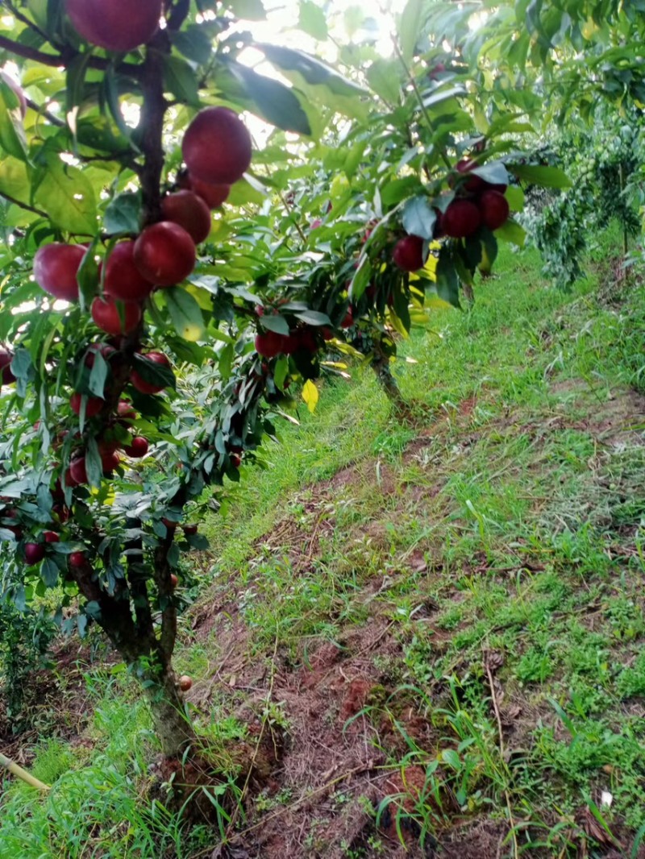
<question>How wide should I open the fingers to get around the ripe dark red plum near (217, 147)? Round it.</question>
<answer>It's about 2 inches across.</answer>
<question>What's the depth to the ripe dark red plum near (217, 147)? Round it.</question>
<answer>Somewhere near 23 inches.</answer>
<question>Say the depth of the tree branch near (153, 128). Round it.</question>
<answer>23 inches, roughly.</answer>
